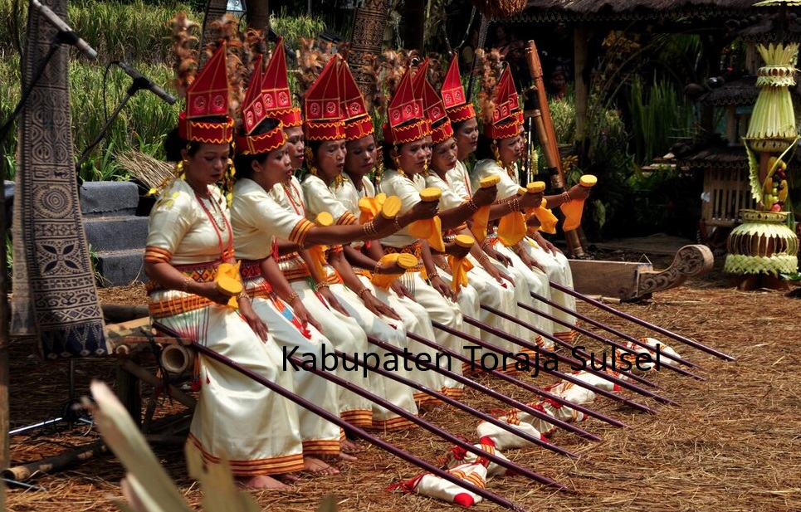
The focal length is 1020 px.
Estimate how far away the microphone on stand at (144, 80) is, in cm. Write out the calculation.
Edge pixels: (113, 62), (173, 104)
Actual size ≈ 30.8 cm
Apparent size = √((173 - 113)² + (104 - 62)²) = 73 px
Depth = focal length × actual size / apparent size = 1020 × 30.8 / 73 = 430.4 cm
